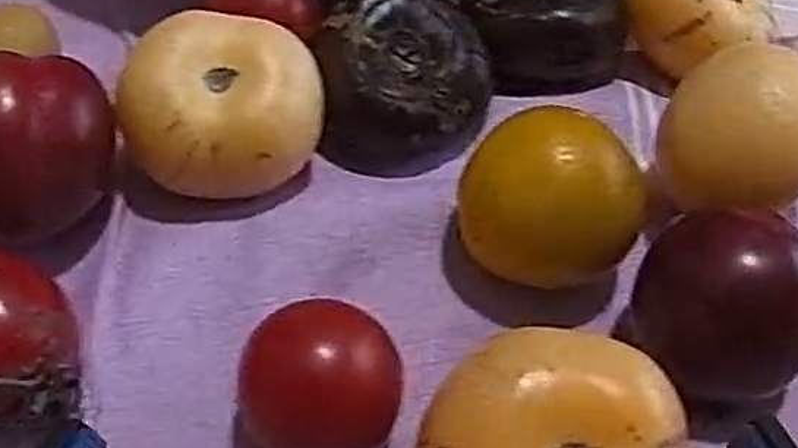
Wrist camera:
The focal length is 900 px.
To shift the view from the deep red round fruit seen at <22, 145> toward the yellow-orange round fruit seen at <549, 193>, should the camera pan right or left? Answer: Right
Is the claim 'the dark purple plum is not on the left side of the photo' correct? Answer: Yes
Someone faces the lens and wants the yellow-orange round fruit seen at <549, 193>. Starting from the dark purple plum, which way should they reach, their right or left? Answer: Right
